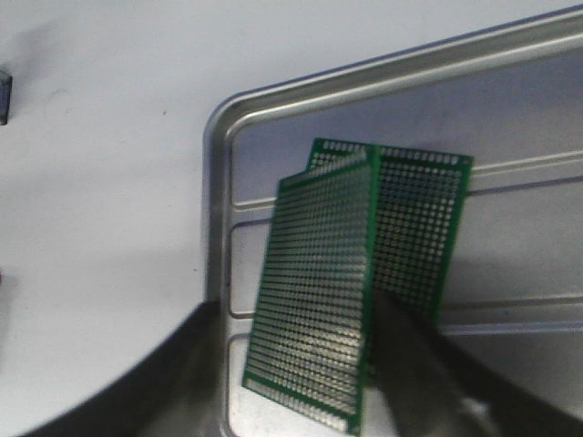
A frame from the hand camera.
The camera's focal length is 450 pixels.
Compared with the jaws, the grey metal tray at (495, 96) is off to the right.
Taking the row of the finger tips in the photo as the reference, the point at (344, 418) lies below it.
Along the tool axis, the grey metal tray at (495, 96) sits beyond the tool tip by 6.9 cm.
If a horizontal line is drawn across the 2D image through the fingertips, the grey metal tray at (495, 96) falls above it.
